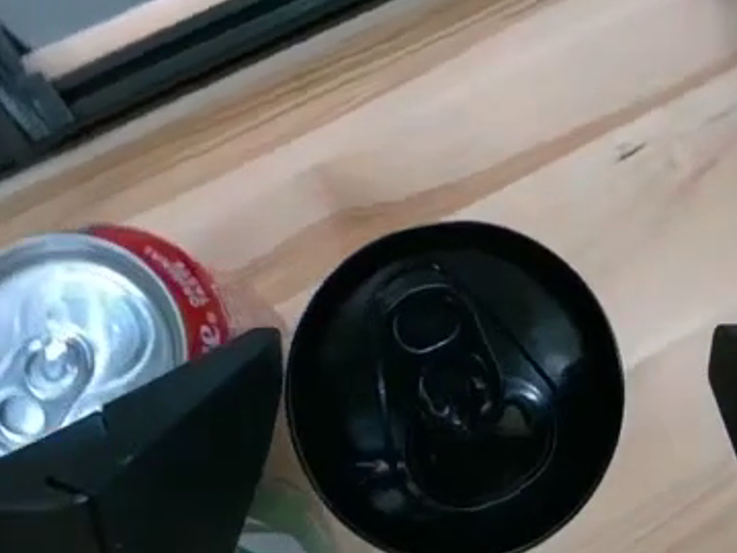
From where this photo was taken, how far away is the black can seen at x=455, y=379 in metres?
Approximately 0.117 m.

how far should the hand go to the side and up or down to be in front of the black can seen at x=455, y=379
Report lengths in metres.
Left by 0.008 m / down by 0.007 m.

